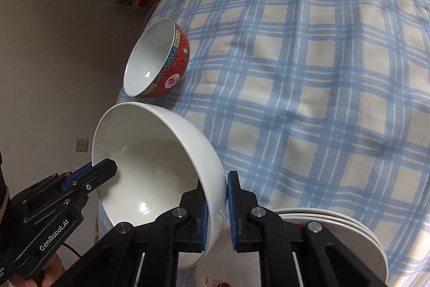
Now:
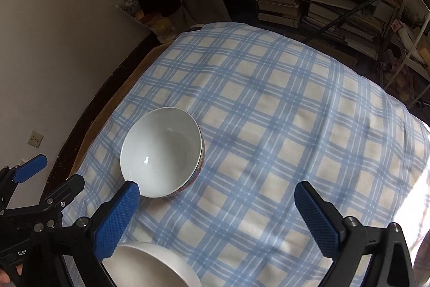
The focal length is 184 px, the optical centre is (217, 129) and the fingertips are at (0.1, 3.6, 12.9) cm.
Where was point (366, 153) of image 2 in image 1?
out of view
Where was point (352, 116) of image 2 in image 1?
out of view
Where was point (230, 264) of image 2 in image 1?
[245, 151]
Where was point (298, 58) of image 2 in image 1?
out of view
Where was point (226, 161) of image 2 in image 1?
[214, 44]
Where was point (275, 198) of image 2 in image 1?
[271, 57]
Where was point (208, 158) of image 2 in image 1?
[199, 51]
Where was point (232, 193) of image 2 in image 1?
[225, 66]
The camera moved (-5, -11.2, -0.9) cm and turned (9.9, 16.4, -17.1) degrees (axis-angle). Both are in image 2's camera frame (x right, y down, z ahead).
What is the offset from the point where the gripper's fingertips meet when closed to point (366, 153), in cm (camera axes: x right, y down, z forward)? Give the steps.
Same point in image 1: out of view, so can't triangulate
Depth ≈ 18.6 cm
Right of the camera ≈ 20.2 cm
Down from the camera ≈ 3.2 cm
Offset = (right, down, depth) - fingertips = (20.2, 3.2, 18.6) - (0.1, 3.6, 12.9) = (20.1, -0.4, 5.7) cm
Would the fingertips close on that exact spot? no
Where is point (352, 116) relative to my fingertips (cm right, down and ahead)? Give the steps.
Same point in image 1: out of view, so can't triangulate
Depth ≈ 21.2 cm
Right of the camera ≈ 19.5 cm
Down from the camera ≈ -1.9 cm
Offset = (right, down, depth) - fingertips = (19.5, -1.9, 21.2) - (0.1, 3.6, 12.9) = (19.4, -5.5, 8.3) cm
Would the fingertips close on that exact spot? no
